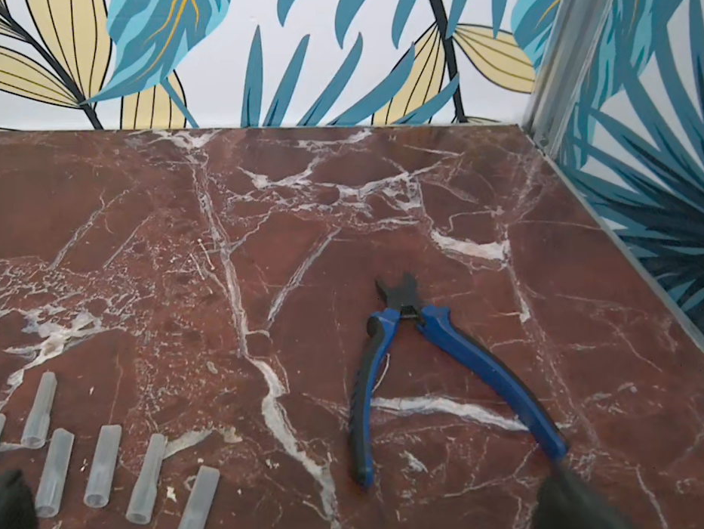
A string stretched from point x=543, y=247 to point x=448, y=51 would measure 24.6 cm.
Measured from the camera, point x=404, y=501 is 30.0 cm away.
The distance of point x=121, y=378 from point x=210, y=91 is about 33.9 cm.
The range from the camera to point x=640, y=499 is 32.2 cm.
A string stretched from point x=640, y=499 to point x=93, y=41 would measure 57.0 cm.
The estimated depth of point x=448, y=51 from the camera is 57.9 cm.
